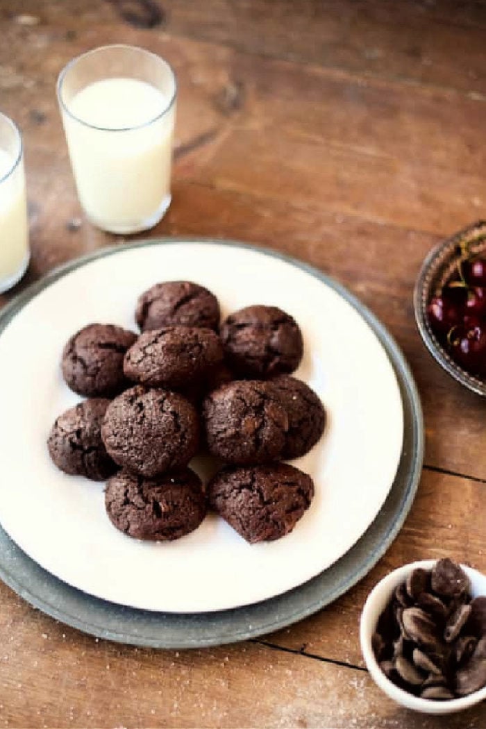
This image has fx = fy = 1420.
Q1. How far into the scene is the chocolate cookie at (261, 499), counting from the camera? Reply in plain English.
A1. The chocolate cookie at (261, 499) has a depth from the camera of 774 millimetres.

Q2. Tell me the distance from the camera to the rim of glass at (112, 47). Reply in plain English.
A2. The z-distance from the camera to the rim of glass at (112, 47) is 910 millimetres.

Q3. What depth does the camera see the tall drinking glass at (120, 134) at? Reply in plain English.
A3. The tall drinking glass at (120, 134) sits 889 millimetres from the camera.

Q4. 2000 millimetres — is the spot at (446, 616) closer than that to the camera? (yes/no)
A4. yes

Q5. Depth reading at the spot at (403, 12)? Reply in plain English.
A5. The distance between the lens and the spot at (403, 12) is 1100 millimetres.

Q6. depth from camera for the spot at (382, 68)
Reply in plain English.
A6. From where the picture was taken, the spot at (382, 68) is about 1061 millimetres away.

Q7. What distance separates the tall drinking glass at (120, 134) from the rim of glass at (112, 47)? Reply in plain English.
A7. The tall drinking glass at (120, 134) and the rim of glass at (112, 47) are 63 millimetres apart.

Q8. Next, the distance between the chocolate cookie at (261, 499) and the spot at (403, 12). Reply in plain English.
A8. The estimated distance from the spot at (403, 12) to the chocolate cookie at (261, 499) is 489 millimetres.

